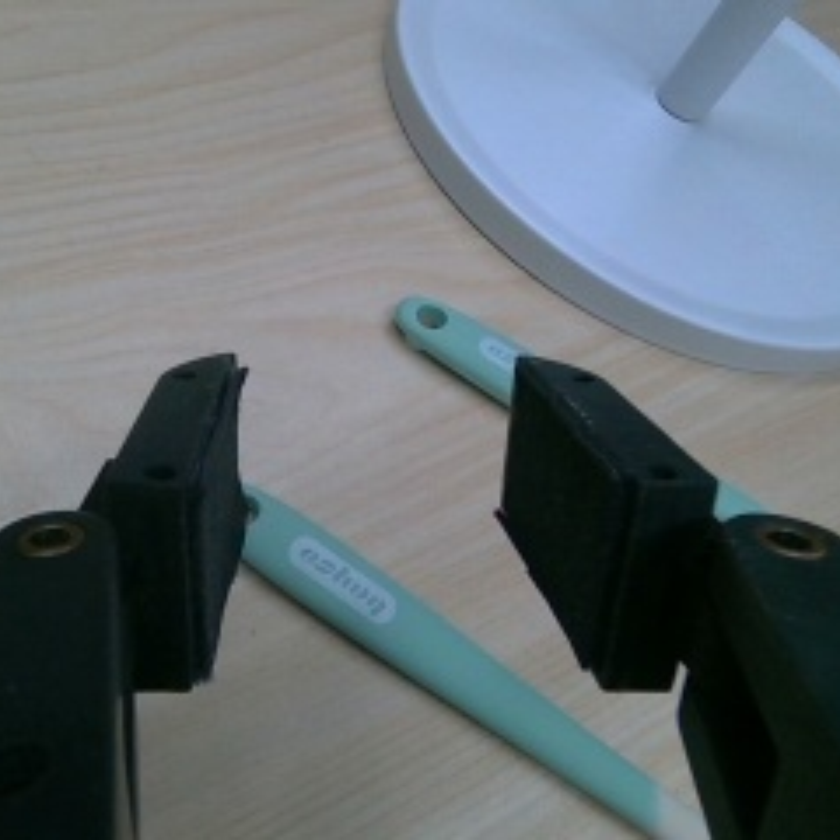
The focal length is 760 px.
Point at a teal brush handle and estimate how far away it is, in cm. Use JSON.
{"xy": [295, 554], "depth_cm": 15.1}
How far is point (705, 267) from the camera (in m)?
0.22
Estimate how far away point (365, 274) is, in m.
0.20
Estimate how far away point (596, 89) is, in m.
0.25
